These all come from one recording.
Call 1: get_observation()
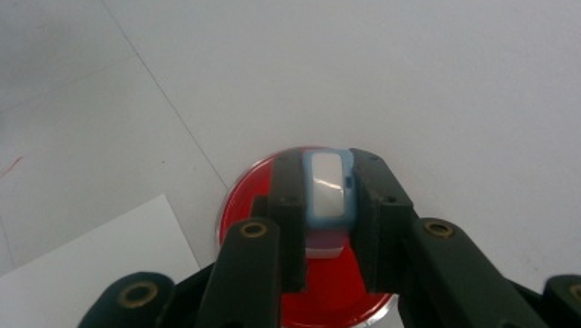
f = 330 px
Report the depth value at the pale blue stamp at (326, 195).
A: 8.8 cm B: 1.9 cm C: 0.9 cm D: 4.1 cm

A: 8.8 cm

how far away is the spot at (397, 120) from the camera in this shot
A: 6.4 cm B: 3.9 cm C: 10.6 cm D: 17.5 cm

D: 17.5 cm

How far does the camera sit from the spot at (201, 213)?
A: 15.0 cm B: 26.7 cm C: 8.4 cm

A: 15.0 cm

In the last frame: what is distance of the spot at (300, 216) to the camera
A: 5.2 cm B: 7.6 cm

B: 7.6 cm

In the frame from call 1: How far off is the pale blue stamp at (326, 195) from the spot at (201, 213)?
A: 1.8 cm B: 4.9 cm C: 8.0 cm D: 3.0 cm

C: 8.0 cm

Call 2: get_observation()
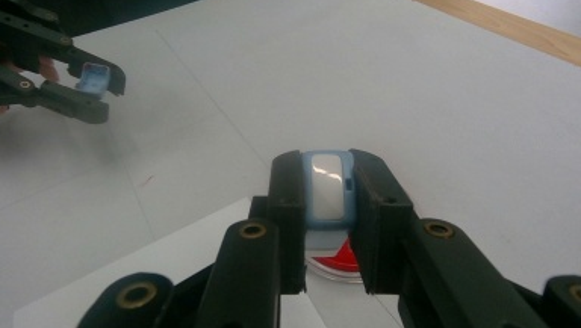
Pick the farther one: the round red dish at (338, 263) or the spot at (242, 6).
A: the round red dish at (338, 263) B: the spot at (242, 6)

B: the spot at (242, 6)

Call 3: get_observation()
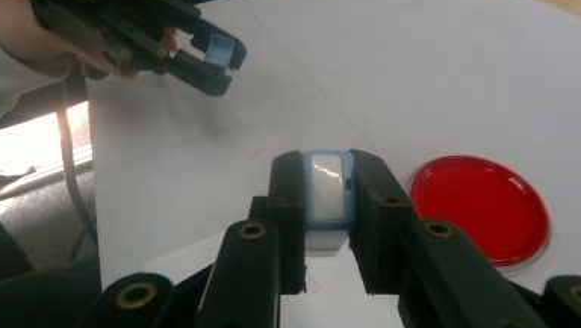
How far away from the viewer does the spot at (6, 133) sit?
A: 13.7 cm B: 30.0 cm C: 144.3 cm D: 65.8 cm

C: 144.3 cm

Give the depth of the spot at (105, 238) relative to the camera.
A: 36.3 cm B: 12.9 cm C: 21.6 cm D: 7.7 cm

C: 21.6 cm

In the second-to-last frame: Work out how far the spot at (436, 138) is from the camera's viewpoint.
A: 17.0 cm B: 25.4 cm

B: 25.4 cm

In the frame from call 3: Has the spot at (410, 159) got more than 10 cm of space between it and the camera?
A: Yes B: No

A: Yes

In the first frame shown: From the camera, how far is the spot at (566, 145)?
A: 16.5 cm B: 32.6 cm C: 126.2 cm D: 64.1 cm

A: 16.5 cm

